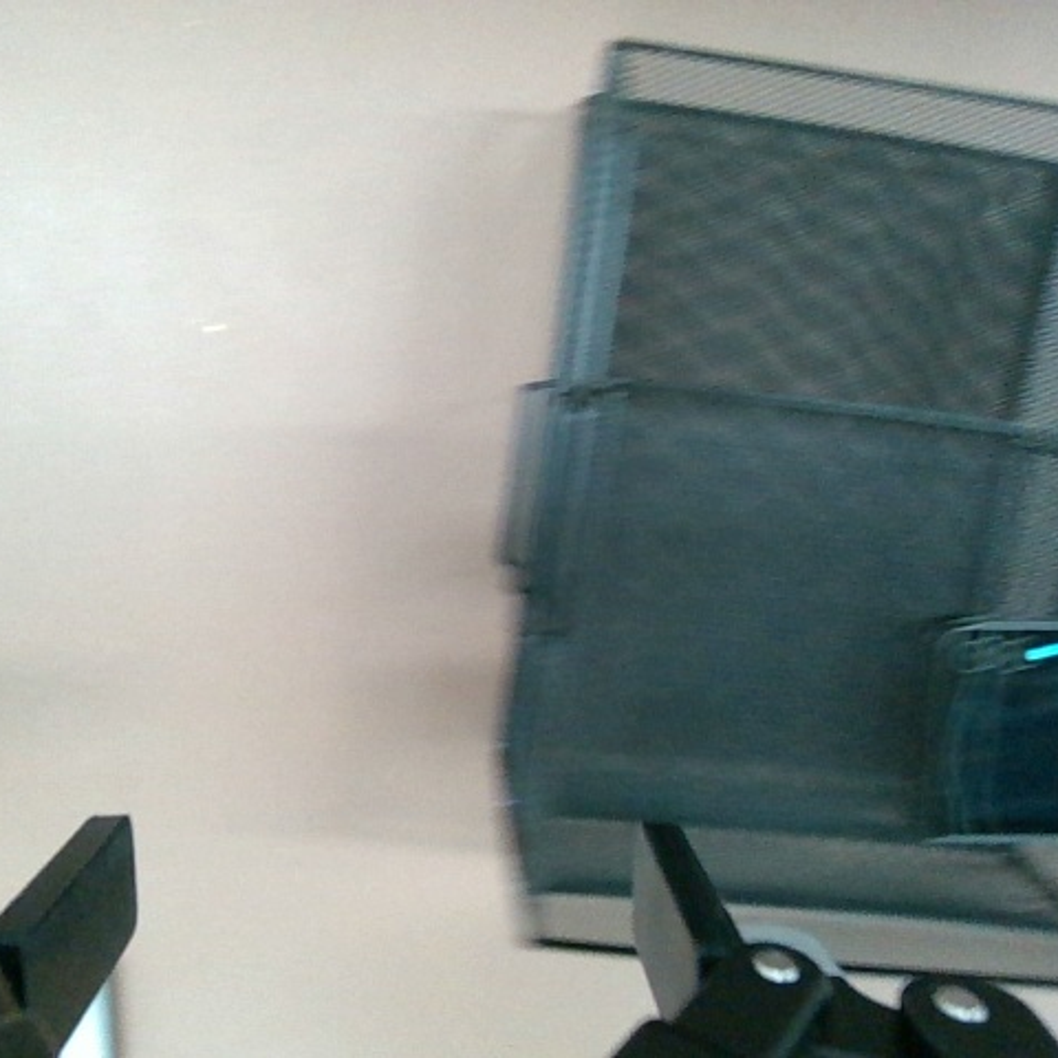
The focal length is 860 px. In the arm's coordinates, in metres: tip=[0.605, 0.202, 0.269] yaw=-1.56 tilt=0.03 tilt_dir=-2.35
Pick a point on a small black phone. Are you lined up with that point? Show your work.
Small black phone: pixel (1037, 754)
Going straight down, the gripper lands at: (412, 578)
Error right in the image ≈ 0.230 m
Error up in the image ≈ -0.044 m
Image right, in the arm's axes = (cos(yaw), sin(yaw)) = (cos(-1.56), sin(-1.56)) = (0.011, -1.000)
Image up, in the arm's axes = (-sin(yaw), cos(yaw)) = (1.000, 0.011)
Move = error right × image right + error up × image up = 0.230 × (0.011, -1.000) + (-0.044) × (1.000, 0.011) = (-0.041, -0.230) m
New position = tip + move = (0.605, 0.202) + (-0.041, -0.230) = (0.564, -0.028) m
Distance to move = √((-0.041)² + (-0.230)²) = 0.234 m
Lined up (within 0.02 m)? 0.234 ≥ 0.02, so no
